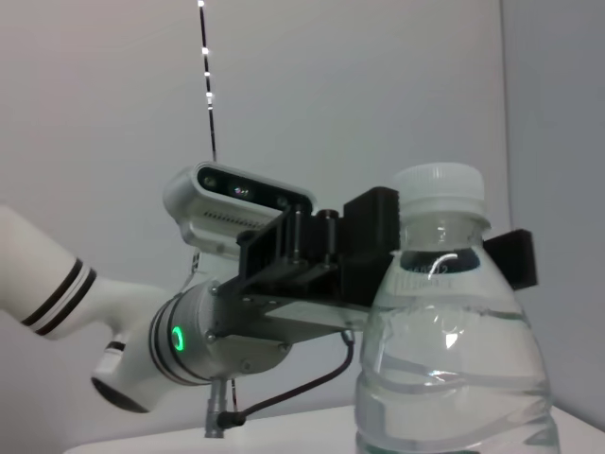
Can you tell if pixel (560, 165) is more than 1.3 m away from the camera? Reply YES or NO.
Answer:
NO.
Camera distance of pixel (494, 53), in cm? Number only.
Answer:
79.0
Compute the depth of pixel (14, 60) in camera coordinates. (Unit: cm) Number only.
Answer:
66.2
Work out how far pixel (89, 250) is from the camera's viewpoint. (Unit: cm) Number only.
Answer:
68.9
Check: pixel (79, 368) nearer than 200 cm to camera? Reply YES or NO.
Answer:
YES.
